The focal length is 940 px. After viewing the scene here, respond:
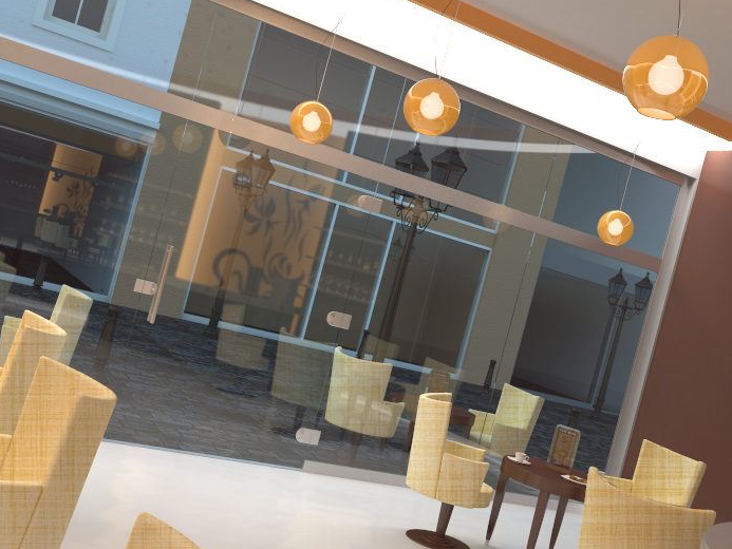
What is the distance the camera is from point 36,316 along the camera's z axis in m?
5.37

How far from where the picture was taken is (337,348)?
7843mm

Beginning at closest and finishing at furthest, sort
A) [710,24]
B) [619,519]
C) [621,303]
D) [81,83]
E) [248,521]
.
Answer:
[619,519]
[248,521]
[710,24]
[81,83]
[621,303]

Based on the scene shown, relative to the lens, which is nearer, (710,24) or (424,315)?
(710,24)

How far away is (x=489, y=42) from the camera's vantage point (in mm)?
7867

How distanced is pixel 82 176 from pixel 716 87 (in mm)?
5110

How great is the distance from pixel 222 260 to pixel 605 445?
4.28 m

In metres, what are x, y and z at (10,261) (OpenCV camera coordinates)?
(-2.49, -0.09, 6.77)

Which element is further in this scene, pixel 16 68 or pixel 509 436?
pixel 509 436

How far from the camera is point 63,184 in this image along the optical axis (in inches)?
270

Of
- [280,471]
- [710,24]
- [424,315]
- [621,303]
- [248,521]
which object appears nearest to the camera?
[248,521]

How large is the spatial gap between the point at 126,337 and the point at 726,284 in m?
5.31

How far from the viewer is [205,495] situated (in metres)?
6.34

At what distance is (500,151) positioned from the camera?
8.29 metres

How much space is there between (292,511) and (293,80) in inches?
130

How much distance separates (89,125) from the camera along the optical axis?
6.89m

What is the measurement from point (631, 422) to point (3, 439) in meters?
6.69

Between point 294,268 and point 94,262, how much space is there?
1.53m

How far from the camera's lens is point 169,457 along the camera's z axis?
23.5 feet

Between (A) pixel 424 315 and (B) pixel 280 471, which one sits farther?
(A) pixel 424 315

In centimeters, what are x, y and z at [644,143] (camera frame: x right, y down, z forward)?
(267, -126, 883)

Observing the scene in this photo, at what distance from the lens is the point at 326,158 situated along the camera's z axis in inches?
300

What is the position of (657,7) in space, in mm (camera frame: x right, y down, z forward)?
(2005, -1836, 6357)
